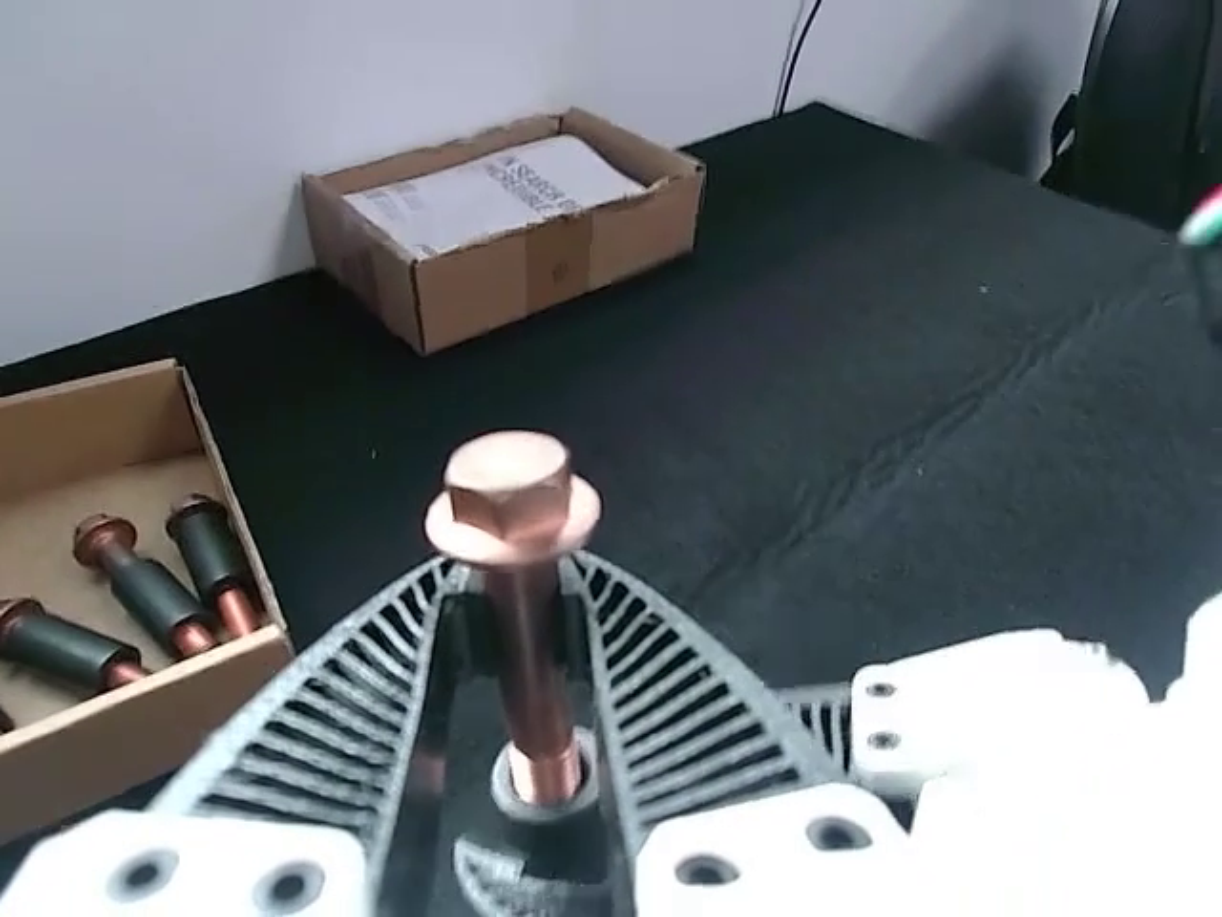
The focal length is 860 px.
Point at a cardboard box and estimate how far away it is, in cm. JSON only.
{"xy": [440, 300], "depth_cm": 43.3}
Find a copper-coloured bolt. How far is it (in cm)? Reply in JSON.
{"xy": [163, 606], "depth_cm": 29.2}
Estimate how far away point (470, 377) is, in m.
0.437
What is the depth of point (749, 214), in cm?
65.0
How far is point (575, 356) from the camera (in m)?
0.465
